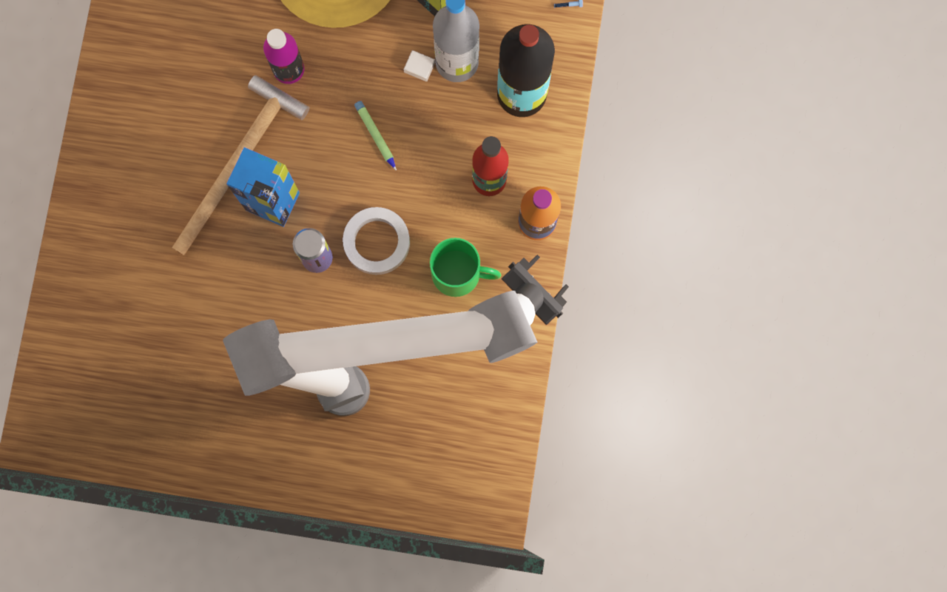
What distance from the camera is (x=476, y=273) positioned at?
7.749 feet

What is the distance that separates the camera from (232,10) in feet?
8.34

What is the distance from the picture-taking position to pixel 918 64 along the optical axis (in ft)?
10.63

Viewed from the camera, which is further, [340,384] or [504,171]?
[504,171]

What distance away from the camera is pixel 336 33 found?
8.315ft

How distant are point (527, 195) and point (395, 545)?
2.268ft

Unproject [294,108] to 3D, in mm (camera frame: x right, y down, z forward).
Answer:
(-311, -325, 2487)

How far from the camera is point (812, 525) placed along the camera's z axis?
10.114ft

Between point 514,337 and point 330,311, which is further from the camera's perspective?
point 330,311

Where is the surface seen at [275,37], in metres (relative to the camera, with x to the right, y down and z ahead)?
(-0.326, -0.426, 2.361)

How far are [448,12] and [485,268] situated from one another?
16.64 inches

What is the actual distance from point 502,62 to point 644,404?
1.08 metres

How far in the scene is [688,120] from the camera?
10.562ft

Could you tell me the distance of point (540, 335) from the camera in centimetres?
245.3

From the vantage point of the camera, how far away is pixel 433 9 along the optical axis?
2508mm

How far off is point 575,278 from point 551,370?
0.21m

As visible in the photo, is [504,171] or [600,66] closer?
[504,171]
